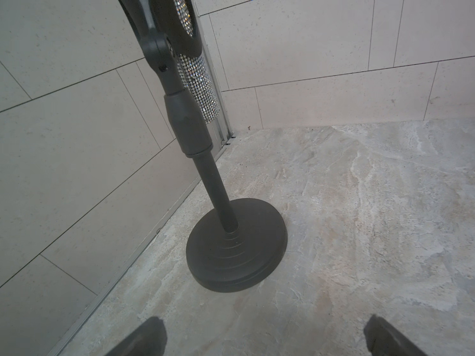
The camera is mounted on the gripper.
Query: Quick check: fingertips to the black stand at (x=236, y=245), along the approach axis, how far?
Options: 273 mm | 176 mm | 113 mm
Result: 113 mm
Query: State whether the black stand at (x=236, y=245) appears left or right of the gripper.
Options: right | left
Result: left
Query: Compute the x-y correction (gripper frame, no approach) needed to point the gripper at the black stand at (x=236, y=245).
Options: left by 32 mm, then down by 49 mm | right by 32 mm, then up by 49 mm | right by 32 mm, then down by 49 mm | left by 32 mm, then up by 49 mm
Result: left by 32 mm, then down by 49 mm
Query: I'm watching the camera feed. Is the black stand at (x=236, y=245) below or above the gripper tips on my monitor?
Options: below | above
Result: above
